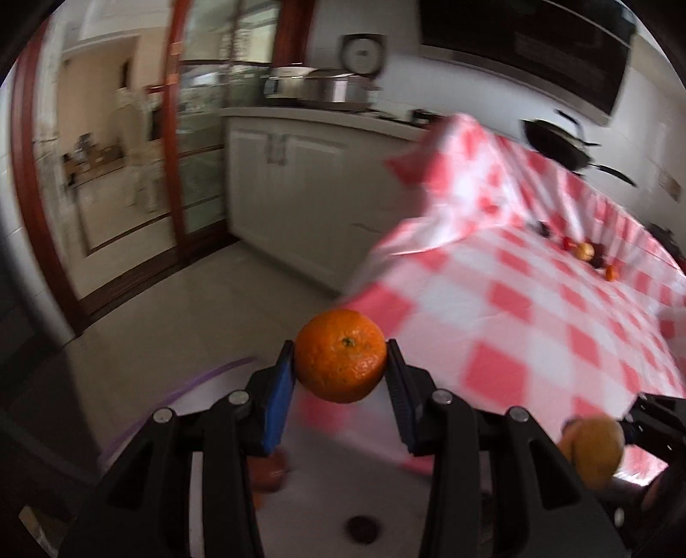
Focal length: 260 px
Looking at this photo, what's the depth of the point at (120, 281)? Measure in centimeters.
109.6 centimeters.
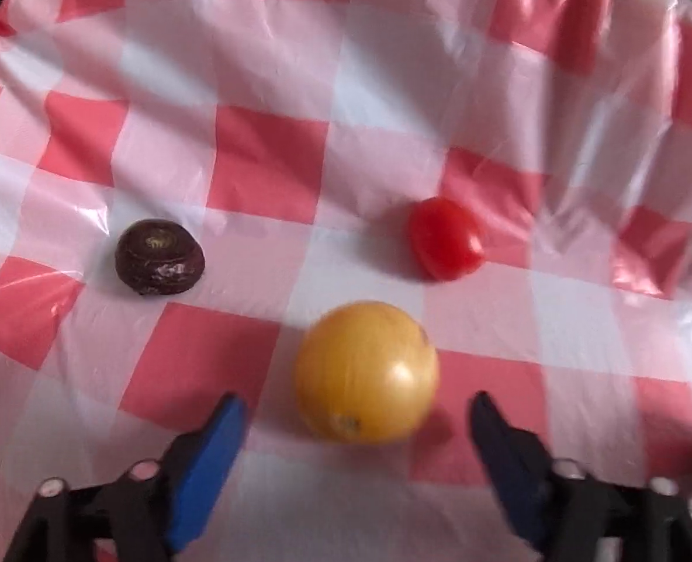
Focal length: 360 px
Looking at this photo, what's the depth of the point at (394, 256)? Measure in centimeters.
17.3 centimeters.
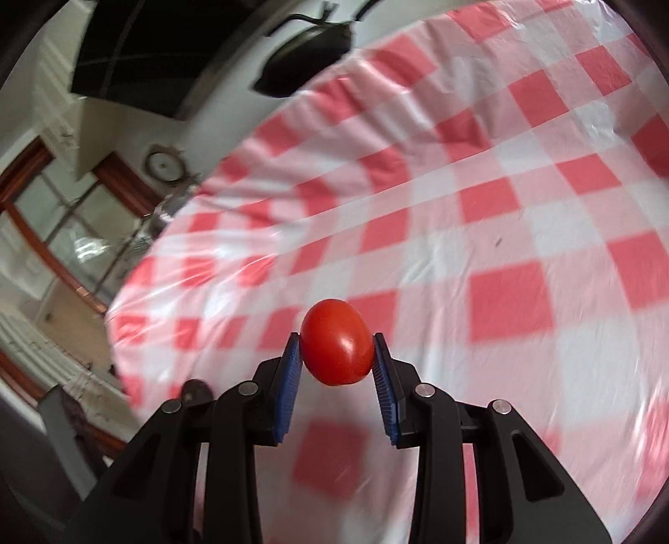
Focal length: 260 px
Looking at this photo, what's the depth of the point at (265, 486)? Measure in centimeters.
14.8 centimeters.
